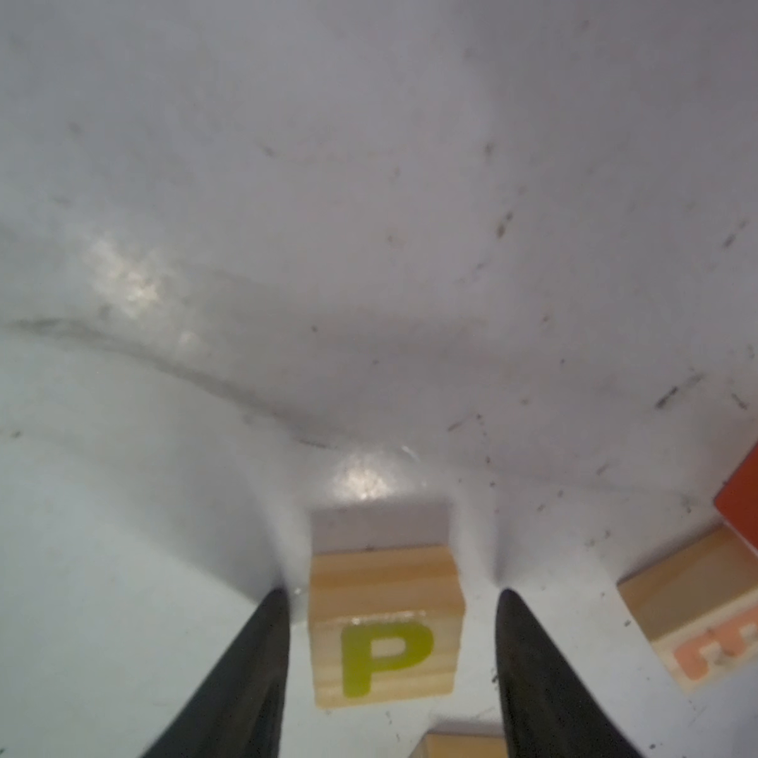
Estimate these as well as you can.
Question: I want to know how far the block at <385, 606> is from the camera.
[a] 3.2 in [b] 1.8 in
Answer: a

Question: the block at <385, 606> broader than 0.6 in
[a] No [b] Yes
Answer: b

